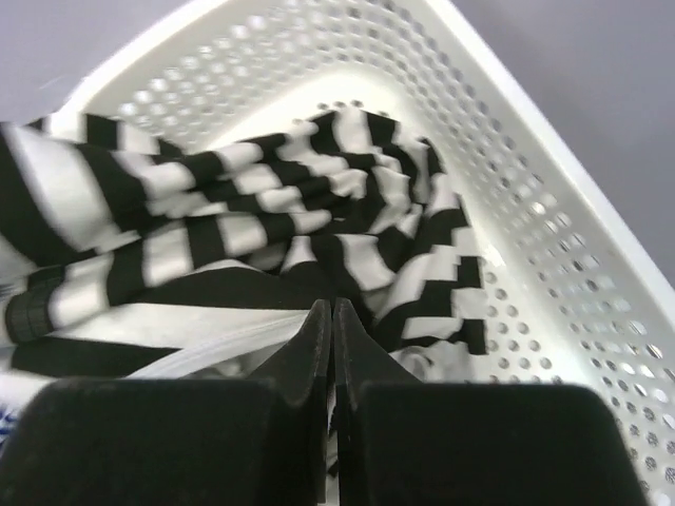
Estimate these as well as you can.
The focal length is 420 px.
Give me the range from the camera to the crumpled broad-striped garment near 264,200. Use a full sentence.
Looking through the camera, the crumpled broad-striped garment near 264,200 is about 21.9 cm away.
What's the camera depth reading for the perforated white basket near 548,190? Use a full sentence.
In camera coordinates, the perforated white basket near 548,190 has a depth of 20.0 cm.
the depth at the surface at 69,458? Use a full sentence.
Along the camera's viewing axis, the surface at 69,458 is 3.0 cm out.
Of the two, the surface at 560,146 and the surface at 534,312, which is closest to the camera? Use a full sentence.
Depth-wise, of the surface at 560,146 and the surface at 534,312, the nearer is the surface at 560,146.
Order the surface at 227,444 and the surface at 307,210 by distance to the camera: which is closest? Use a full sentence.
Between the surface at 227,444 and the surface at 307,210, the one that comes first in depth is the surface at 227,444.
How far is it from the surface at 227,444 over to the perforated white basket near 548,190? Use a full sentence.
Measured point to point, the surface at 227,444 and the perforated white basket near 548,190 are 20.8 cm apart.
